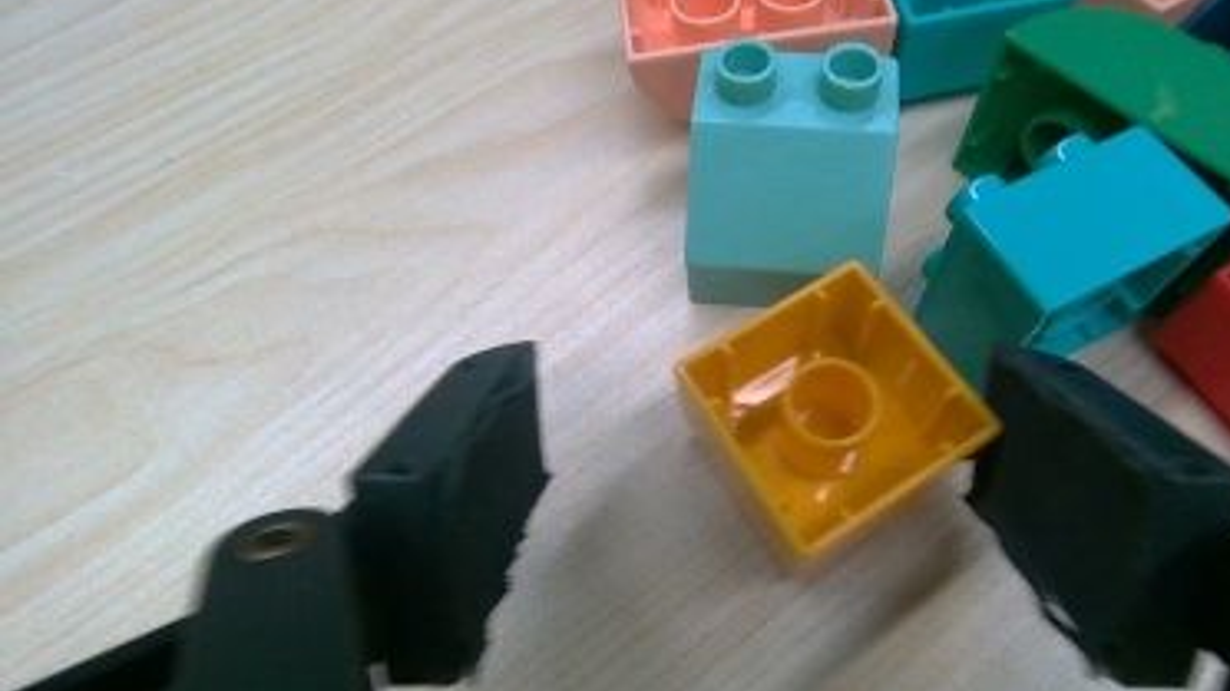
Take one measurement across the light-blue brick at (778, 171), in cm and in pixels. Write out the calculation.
Real span ≈ 3.2 cm
Opposite edges: (688, 168), (893, 177)
Span in pixels = √((893 − 688)² + (177 − 168)²) = 205 px
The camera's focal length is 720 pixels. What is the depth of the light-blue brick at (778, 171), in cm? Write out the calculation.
Depth = focal length × real span ÷ span in pixels = 720 × 3.2 ÷ 205 = 11.2 cm
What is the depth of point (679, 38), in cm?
13.2
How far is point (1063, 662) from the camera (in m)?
0.10
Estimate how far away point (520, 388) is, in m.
0.08
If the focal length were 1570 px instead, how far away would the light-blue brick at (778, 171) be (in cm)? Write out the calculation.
Depth = focal length × real span ÷ span in pixels = 1570 × 3.2 ÷ 205 = 24.5 cm
